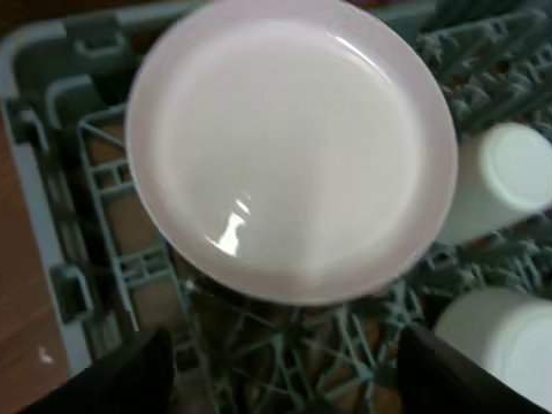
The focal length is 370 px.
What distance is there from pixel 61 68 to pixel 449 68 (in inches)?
12.85

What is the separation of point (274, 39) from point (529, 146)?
0.172m

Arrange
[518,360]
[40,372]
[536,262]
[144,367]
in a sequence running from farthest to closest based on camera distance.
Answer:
[536,262], [40,372], [518,360], [144,367]

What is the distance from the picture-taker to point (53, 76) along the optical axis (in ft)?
0.750

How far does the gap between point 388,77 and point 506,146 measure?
0.086 metres

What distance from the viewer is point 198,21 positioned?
211 millimetres

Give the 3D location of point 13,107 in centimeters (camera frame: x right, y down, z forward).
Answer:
(-14.5, -5.5, 20.7)

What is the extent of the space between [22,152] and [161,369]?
6.97 inches

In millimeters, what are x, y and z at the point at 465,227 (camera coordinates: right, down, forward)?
(134, 14, 260)

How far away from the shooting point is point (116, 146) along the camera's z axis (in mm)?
289

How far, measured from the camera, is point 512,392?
6.0cm

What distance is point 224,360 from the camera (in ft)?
0.867

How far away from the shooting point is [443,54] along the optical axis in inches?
13.73

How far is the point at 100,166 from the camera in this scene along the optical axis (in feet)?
0.900

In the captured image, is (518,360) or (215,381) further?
(215,381)

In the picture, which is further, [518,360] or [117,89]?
[117,89]

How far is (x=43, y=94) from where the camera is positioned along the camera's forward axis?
230 mm
